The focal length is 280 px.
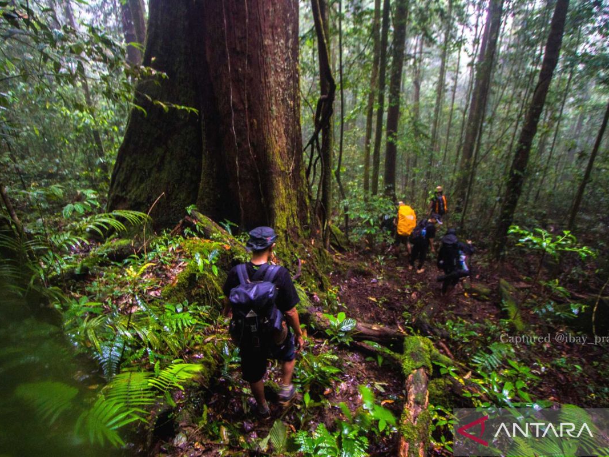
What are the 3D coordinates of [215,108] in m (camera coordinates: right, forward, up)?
(-1.55, 4.81, 2.09)

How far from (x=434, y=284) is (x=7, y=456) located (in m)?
7.71

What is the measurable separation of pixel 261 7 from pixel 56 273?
181 inches

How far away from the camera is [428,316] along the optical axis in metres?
5.40

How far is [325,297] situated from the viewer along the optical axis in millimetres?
4842

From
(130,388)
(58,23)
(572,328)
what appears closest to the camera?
(130,388)

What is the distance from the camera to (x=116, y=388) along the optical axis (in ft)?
5.35

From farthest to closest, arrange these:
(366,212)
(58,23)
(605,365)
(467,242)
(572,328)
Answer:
(366,212)
(467,242)
(572,328)
(605,365)
(58,23)

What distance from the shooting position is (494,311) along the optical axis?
20.5 feet

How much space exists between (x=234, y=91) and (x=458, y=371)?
16.8 ft

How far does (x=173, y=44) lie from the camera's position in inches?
208

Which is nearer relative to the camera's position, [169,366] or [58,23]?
[169,366]

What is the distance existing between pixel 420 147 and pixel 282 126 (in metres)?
7.81

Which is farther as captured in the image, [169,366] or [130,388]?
[169,366]

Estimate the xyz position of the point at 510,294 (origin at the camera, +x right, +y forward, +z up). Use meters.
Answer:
(4.82, 6.52, -1.54)

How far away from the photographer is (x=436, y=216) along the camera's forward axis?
354 inches

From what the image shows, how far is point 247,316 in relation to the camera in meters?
2.23

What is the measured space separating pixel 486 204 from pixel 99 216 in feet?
47.4

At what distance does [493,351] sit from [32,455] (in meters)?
4.91

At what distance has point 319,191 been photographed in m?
5.80

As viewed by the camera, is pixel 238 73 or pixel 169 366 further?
pixel 238 73

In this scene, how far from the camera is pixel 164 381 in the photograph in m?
1.90

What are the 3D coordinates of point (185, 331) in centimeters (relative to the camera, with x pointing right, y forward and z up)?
(-120, 278, -104)
